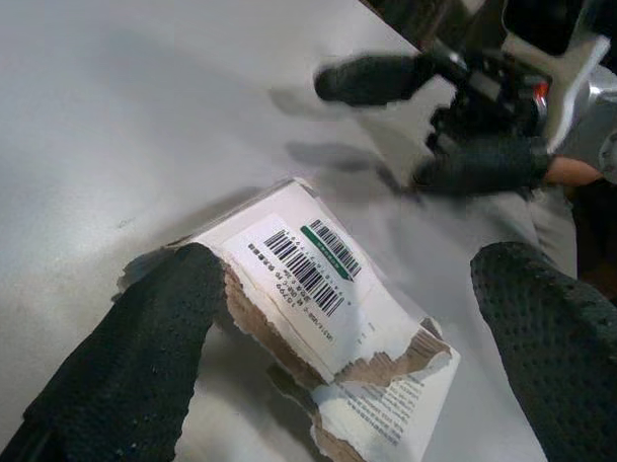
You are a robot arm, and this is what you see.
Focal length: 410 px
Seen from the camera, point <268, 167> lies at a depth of 199mm.
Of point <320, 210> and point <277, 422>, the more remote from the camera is point <320, 210>.
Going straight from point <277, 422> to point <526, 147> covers 151mm.
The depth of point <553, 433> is 70mm.
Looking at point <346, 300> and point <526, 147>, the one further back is point <526, 147>.
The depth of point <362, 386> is 132mm.
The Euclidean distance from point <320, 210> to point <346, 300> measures 39mm.
